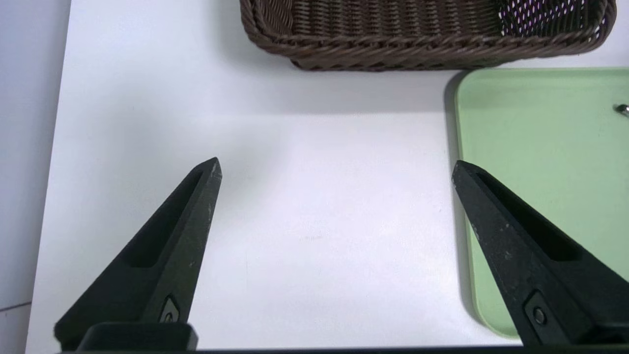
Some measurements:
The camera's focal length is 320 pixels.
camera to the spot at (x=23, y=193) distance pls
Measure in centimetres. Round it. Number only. 31
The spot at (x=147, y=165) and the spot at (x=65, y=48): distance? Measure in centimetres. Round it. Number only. 18
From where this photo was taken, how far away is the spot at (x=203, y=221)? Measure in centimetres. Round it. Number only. 10
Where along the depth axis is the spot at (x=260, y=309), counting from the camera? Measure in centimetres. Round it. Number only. 30
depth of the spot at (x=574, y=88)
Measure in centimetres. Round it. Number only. 34
